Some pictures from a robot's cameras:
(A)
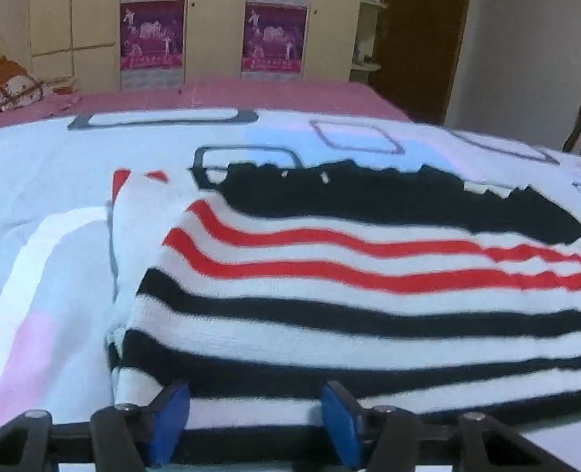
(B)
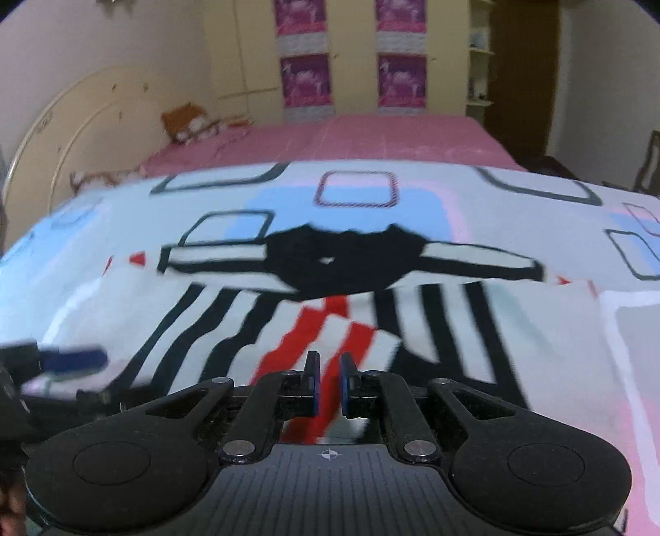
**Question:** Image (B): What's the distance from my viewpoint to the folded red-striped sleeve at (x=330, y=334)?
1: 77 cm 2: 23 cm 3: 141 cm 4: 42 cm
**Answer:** 2

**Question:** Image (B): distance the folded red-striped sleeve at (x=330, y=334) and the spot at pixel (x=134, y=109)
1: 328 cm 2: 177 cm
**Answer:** 2

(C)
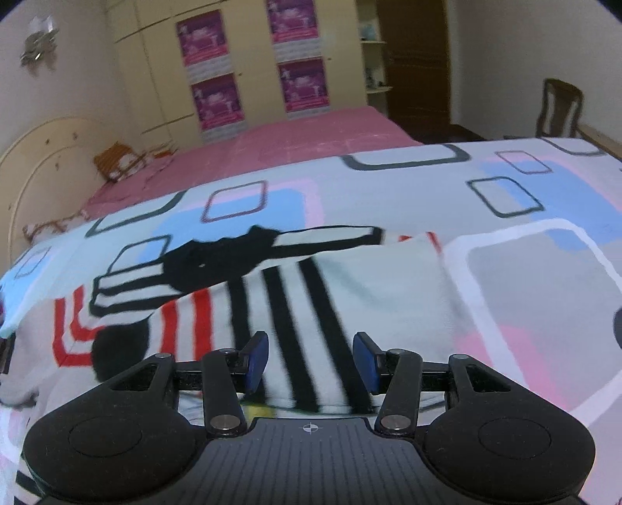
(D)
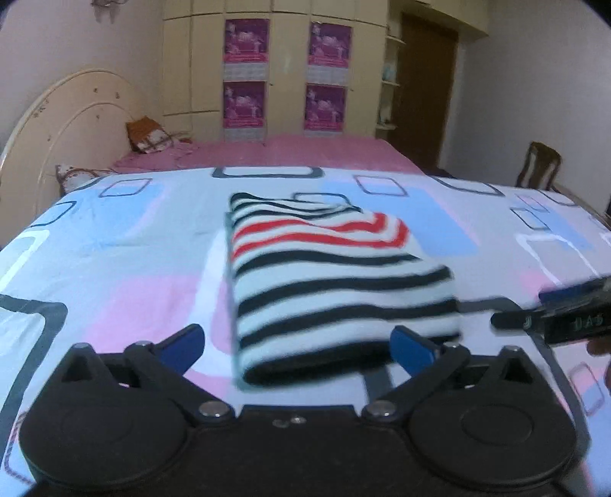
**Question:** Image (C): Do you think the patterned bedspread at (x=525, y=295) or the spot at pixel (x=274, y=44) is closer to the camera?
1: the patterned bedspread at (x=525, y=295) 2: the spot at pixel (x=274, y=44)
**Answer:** 1

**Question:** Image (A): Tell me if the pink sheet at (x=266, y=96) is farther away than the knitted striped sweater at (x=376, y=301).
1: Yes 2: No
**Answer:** 1

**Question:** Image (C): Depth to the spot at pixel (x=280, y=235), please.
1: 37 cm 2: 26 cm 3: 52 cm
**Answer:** 1

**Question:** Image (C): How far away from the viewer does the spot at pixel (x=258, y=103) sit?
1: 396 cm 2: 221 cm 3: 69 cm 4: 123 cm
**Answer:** 2

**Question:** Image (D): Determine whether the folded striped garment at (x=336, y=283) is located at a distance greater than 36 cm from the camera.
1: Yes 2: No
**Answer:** 2

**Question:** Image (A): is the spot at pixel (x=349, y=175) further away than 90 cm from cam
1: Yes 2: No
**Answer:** 2

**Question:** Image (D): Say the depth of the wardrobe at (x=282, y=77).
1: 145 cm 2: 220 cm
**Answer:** 2

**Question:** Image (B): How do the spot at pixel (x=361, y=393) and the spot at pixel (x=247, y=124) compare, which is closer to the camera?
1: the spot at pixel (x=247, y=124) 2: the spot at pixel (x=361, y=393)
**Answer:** 2

